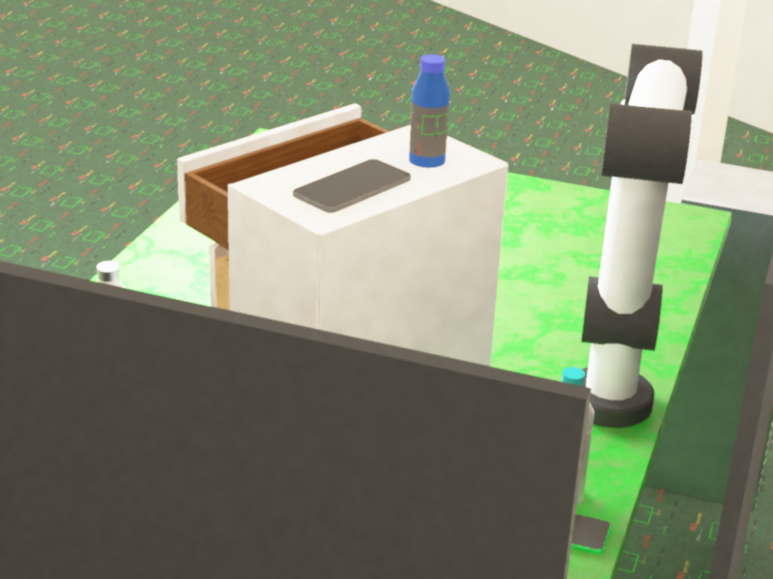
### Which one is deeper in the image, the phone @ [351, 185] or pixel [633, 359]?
Pixel [633, 359].

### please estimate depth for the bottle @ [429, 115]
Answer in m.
About 1.83 metres.

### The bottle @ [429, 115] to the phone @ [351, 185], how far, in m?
About 0.14 metres.

